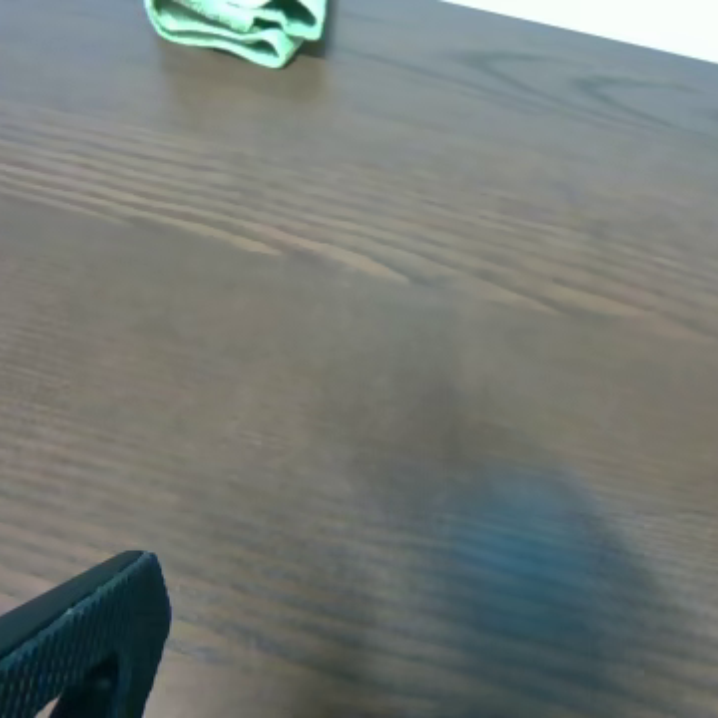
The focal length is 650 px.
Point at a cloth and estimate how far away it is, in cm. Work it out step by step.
Pixel: (256, 28)
Opposite edges: (158, 33), (322, 33)
Size in pixels = 322 - 158 = 164 px
Actual size ≈ 10.6 cm
Distance from the camera = focal length × actual size / size in pixels = 650 × 10.6 / 164 = 42.0 cm
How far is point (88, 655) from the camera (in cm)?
7.7
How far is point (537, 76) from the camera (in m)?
0.477
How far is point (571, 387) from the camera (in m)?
0.286
